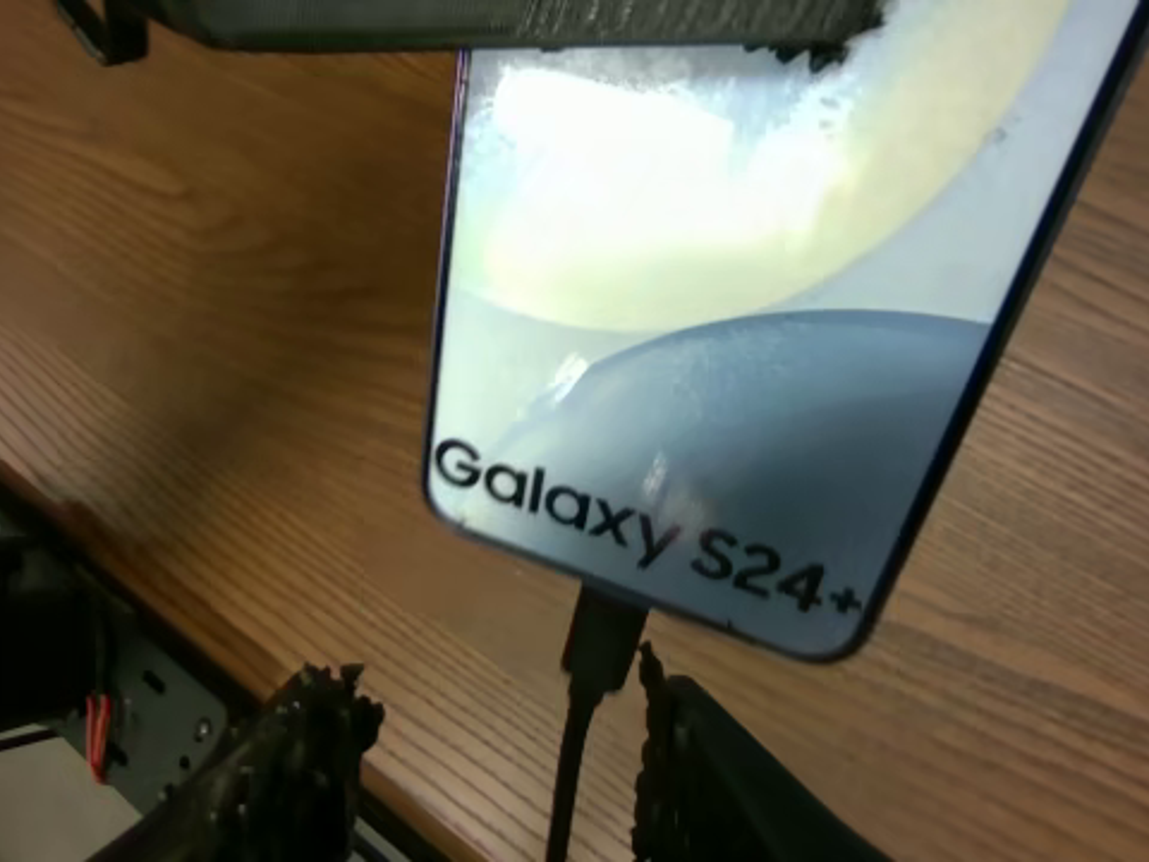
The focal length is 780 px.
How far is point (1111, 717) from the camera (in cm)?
26.8
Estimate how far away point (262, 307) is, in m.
0.404
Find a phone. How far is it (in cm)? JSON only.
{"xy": [752, 226], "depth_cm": 9.5}
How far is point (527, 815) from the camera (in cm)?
32.9
